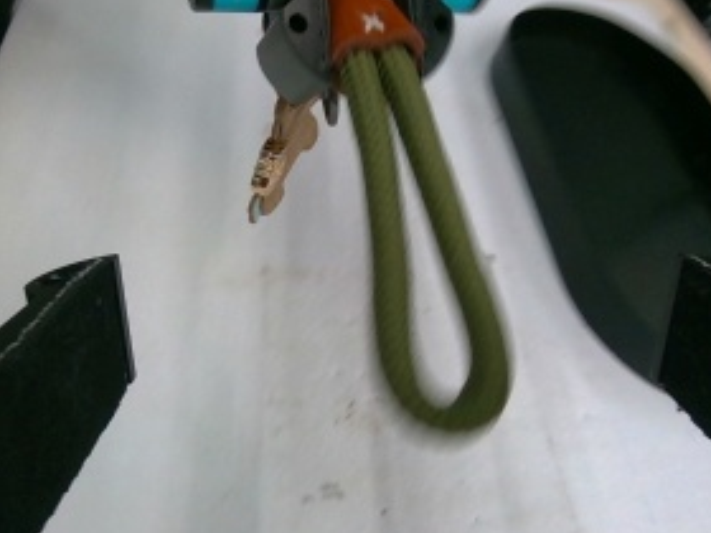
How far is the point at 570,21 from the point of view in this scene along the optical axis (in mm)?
422

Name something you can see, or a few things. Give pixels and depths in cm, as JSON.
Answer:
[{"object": "small brass clasp", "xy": [275, 161], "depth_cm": 16.6}]

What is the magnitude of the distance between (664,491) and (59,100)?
344mm

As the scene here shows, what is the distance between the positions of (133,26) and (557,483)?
1.093 feet

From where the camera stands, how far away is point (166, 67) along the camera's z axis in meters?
0.31

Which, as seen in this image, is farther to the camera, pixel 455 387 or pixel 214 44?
pixel 214 44

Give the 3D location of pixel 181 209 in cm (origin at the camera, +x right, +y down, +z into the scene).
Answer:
(-8.4, -2.7, 26.1)

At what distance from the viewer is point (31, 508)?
0.209 ft

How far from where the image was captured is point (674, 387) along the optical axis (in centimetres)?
9.1

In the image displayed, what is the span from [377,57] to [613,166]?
12.26 inches

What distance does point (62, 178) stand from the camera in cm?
25.2

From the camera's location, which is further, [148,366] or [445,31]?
[148,366]

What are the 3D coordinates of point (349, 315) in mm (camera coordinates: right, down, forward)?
(-3, 22, 253)

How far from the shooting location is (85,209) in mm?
247

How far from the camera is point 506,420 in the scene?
0.806ft

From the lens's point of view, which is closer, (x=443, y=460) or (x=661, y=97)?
(x=443, y=460)

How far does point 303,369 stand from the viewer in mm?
233

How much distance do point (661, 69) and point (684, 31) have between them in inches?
7.43
